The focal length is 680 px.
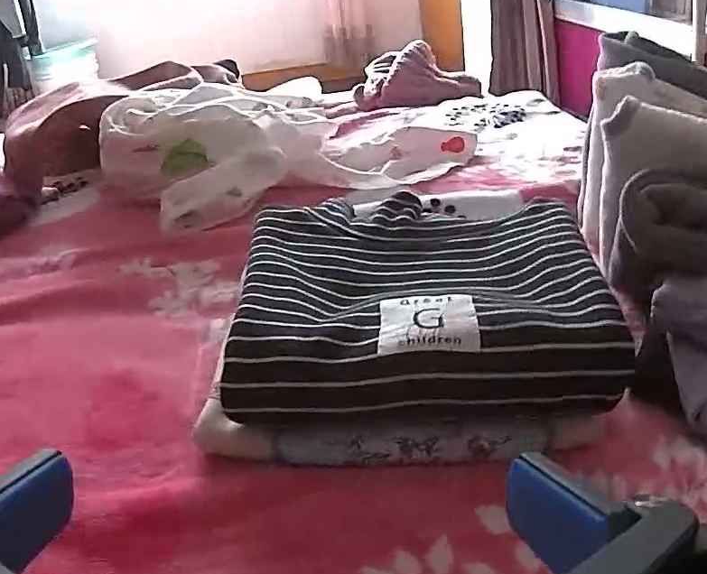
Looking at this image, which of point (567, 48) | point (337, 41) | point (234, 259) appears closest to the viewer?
point (234, 259)

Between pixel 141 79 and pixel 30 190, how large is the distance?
0.242 metres

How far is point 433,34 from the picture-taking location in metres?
3.271

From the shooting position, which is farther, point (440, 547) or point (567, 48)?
point (567, 48)

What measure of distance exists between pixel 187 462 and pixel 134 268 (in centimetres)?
25.9

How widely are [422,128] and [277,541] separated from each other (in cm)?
54.2

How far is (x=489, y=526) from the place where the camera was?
29.6cm

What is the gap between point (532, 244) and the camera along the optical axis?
39.2 cm

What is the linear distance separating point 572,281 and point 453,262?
79 mm

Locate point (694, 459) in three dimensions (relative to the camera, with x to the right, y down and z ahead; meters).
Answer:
(0.181, 0.089, 0.314)

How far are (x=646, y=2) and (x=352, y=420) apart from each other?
5.768 ft

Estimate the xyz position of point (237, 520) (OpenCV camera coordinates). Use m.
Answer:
(-0.055, 0.113, 0.310)

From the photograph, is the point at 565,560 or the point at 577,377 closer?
the point at 565,560

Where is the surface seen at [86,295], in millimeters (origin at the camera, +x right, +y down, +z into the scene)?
(-219, 6, 525)

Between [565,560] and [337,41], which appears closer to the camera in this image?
[565,560]

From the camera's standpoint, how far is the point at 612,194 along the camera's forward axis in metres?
0.403

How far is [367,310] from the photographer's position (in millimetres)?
349

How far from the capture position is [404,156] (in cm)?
70.7

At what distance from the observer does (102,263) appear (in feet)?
1.867

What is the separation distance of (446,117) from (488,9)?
1.352 metres

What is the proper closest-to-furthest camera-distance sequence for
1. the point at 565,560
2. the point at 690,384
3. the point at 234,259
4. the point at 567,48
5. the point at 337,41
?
the point at 565,560 → the point at 690,384 → the point at 234,259 → the point at 567,48 → the point at 337,41

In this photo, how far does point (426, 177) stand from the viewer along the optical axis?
670 mm

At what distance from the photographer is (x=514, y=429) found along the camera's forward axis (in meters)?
0.323
